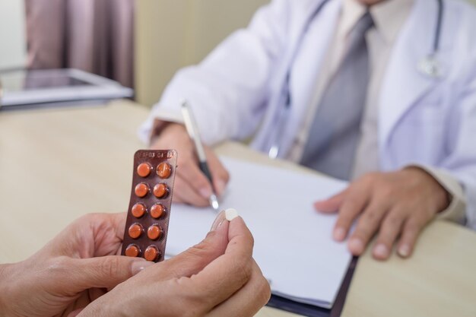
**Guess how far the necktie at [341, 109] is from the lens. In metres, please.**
1.152 m.

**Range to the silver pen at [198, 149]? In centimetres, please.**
88.3 cm.

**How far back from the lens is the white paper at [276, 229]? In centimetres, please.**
78.2 cm.

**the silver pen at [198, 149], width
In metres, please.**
0.009 m.

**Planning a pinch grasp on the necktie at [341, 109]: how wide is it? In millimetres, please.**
71 mm.

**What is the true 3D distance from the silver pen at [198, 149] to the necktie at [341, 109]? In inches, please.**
13.8 in.

